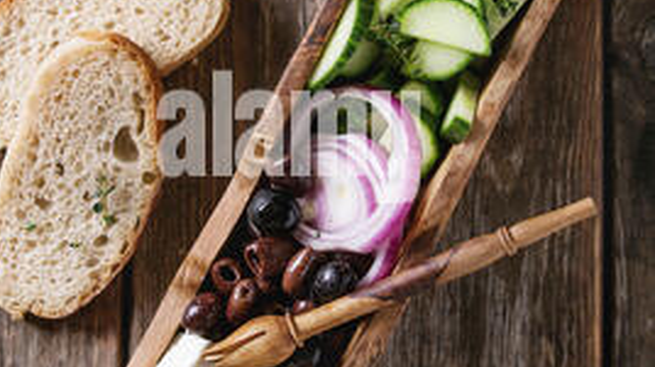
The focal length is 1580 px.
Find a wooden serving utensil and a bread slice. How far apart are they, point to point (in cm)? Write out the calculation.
Wooden serving utensil: at (375, 297), depth ≈ 53.0 cm
Bread slice: at (74, 179), depth ≈ 57.9 cm
Gap in the image plane ≈ 11.5 cm
Depth gap = 57.9 - 53.0 = 4.9 cm
Distance = sqrt(gap in the image plane^2 + depth gap^2) = sqrt(11.5^2 + 4.9^2) = 12.5 cm
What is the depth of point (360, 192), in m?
0.537
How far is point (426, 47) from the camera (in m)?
0.537
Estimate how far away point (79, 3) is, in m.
0.585
